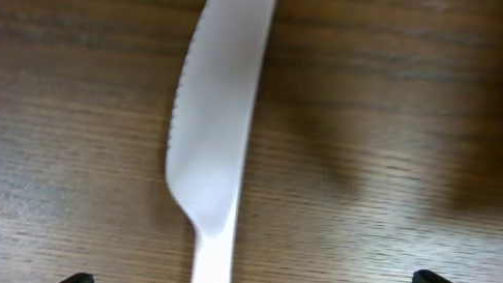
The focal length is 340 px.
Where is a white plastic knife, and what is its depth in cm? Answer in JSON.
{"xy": [216, 92], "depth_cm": 9.3}
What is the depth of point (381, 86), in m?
0.094
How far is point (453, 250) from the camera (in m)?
0.119
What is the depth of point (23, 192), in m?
0.106
